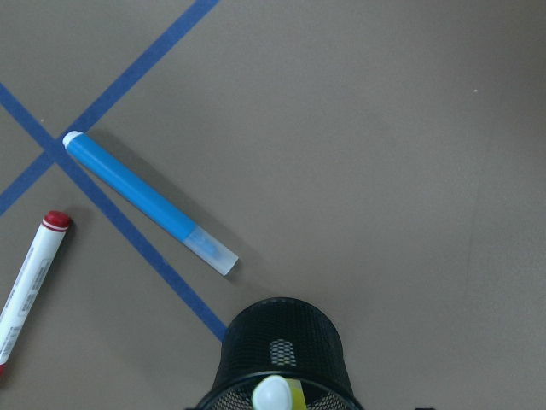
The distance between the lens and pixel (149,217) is 256 mm.
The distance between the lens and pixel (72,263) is 267 mm.
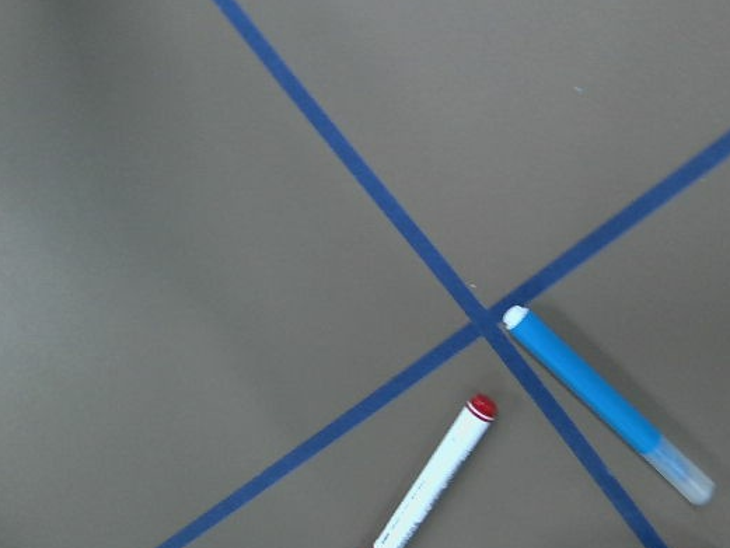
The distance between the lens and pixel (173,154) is 391 mm.
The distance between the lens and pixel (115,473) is 434 mm.
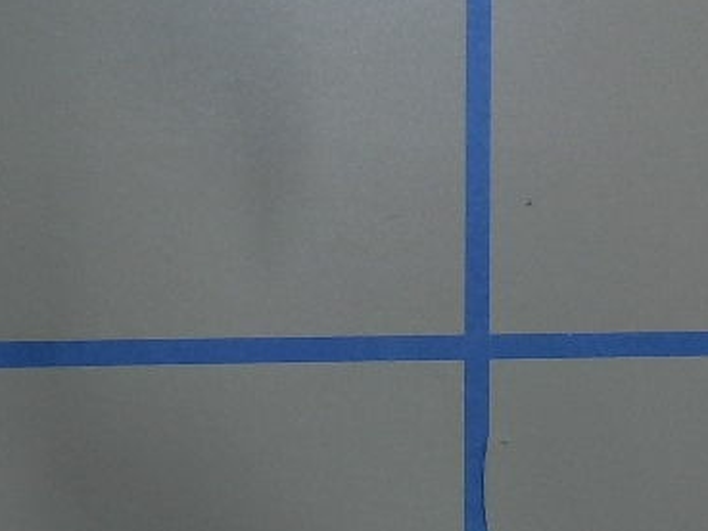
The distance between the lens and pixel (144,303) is 337 mm.
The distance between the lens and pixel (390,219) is 351 mm.
